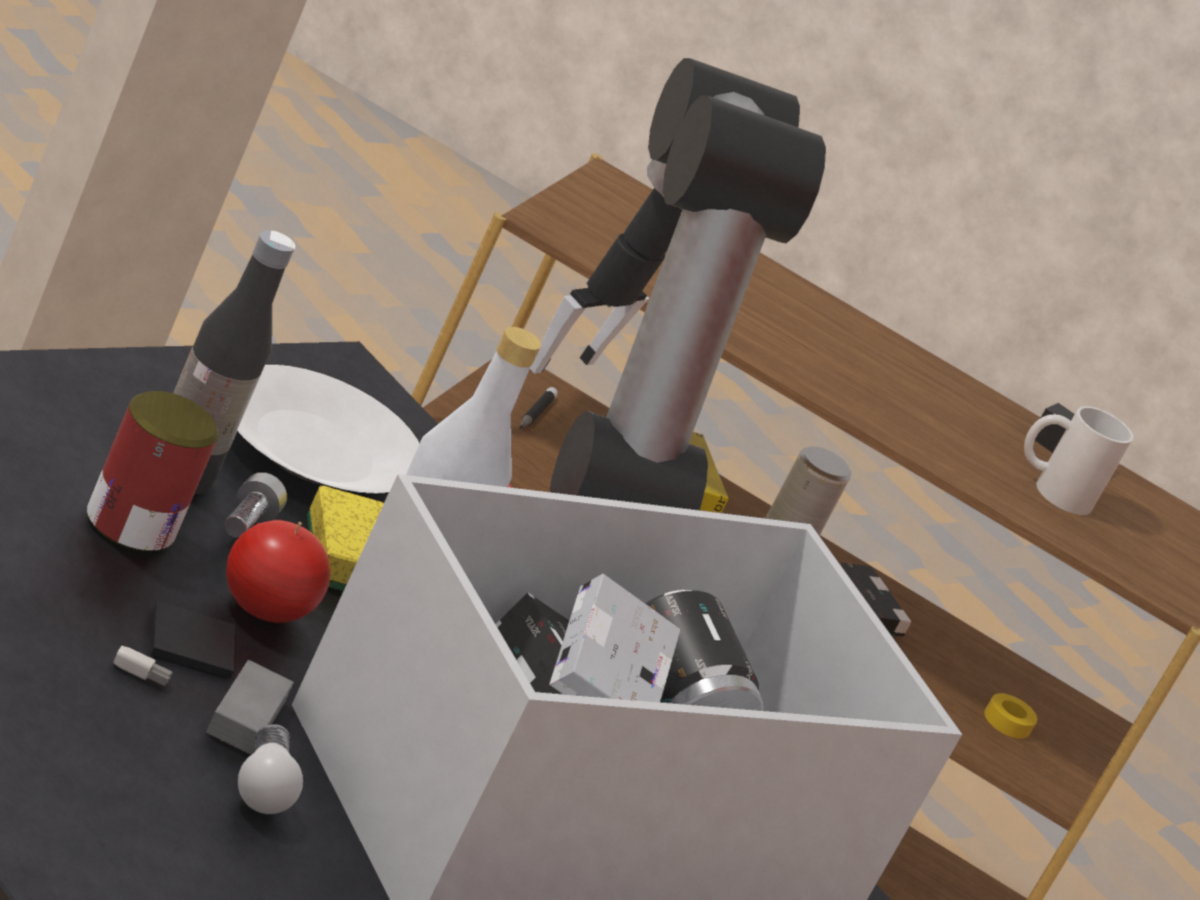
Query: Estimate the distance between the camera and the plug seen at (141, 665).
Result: Roughly 249 cm
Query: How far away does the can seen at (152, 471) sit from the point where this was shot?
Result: Roughly 260 cm
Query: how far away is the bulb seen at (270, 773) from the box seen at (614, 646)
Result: Roughly 26 cm
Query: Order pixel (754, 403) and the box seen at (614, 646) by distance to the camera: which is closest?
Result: The box seen at (614, 646)
